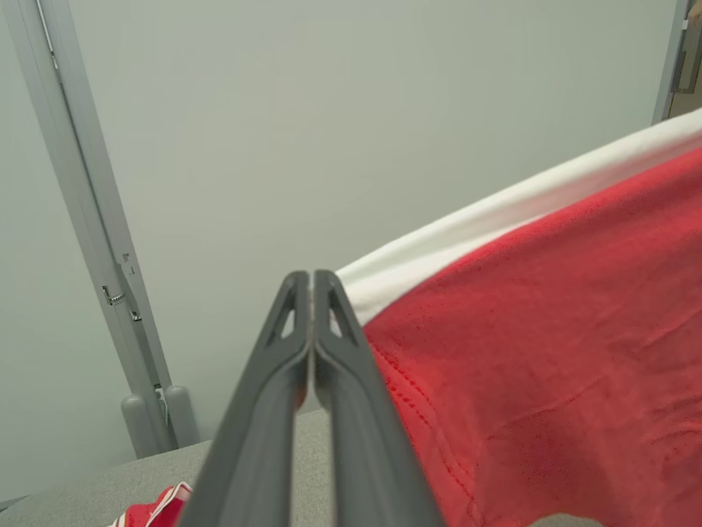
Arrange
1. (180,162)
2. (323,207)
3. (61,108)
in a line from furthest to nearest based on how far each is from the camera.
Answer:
(323,207), (180,162), (61,108)

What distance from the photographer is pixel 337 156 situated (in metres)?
0.600

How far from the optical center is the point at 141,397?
24.67 inches

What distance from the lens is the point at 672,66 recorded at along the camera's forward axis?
0.740m

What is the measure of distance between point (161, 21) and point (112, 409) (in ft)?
1.827

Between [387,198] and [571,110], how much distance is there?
33.2cm

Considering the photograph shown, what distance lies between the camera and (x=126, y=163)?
0.501 m

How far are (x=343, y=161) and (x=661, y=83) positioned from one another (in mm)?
568

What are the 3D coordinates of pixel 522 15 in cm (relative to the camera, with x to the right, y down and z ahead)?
(23.9, -34.7, 61.3)

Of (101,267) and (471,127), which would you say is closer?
(101,267)

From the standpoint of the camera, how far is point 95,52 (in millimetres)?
440

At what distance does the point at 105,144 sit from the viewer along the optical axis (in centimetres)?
48.2

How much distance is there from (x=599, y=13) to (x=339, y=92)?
0.416 meters

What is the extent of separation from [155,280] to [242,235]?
14.1cm

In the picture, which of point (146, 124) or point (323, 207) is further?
point (323, 207)

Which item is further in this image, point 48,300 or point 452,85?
point 452,85

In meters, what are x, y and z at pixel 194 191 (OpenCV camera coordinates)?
(-0.209, -0.097, 0.546)

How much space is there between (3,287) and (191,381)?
12.00 inches

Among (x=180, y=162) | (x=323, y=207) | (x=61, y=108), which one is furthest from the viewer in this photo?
(x=323, y=207)

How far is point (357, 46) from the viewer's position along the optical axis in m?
0.548

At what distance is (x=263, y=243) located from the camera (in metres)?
0.614

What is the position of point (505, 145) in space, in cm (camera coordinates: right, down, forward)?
(23.9, -18.3, 69.0)

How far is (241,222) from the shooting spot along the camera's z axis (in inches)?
23.16
